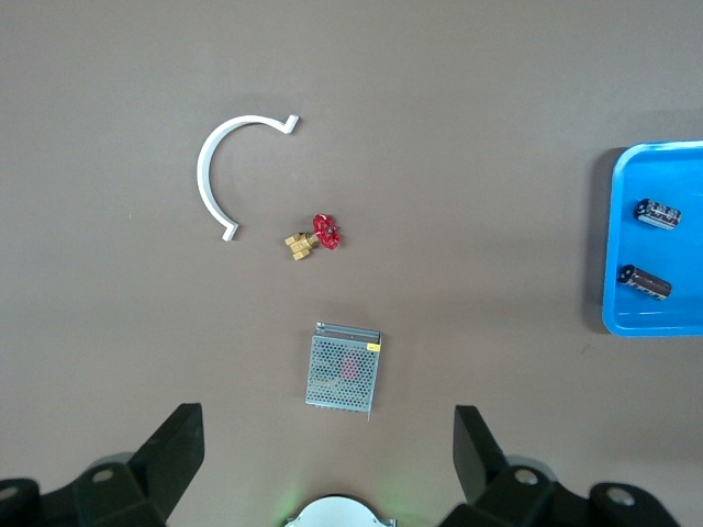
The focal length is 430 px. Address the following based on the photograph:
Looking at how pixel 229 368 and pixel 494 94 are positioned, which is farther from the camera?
pixel 229 368

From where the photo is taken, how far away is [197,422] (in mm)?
147

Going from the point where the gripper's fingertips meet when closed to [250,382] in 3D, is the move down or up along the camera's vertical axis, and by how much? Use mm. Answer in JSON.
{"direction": "down", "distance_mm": 120}

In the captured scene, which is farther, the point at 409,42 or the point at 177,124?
the point at 177,124

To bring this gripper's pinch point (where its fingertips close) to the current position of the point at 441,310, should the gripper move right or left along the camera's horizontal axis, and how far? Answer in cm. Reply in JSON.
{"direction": "right", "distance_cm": 13.8}

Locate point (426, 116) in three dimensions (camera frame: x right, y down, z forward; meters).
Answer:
(0.098, -0.206, 0.578)

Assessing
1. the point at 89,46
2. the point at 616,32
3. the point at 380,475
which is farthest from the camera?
the point at 380,475

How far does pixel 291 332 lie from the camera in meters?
0.65

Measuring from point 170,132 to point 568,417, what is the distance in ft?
2.40

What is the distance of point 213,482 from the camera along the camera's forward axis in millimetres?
718

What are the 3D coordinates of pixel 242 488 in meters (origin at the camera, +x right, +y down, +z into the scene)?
(-0.191, 0.373, 0.717)

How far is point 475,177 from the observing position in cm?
59.1

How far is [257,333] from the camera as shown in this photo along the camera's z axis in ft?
2.16

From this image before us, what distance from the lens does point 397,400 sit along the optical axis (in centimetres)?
66.7

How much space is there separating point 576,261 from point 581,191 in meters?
0.10

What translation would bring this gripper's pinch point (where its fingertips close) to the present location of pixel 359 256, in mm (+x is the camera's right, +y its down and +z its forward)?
(17, -79, 459)

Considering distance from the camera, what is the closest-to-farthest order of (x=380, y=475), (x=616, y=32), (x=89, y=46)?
(x=616, y=32) < (x=89, y=46) < (x=380, y=475)

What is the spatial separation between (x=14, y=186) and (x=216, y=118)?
1.080ft

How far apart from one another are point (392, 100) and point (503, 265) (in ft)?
0.92

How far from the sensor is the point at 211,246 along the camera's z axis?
0.63 meters

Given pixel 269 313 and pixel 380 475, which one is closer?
pixel 269 313

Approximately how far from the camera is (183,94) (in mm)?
590

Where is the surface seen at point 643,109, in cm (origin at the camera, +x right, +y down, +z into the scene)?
(38.3, -21.2, 56.1)

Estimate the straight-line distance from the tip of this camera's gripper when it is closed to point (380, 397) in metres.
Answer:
0.53

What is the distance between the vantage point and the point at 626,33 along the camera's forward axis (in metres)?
0.54

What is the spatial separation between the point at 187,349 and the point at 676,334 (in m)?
0.72

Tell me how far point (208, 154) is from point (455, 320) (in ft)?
1.40
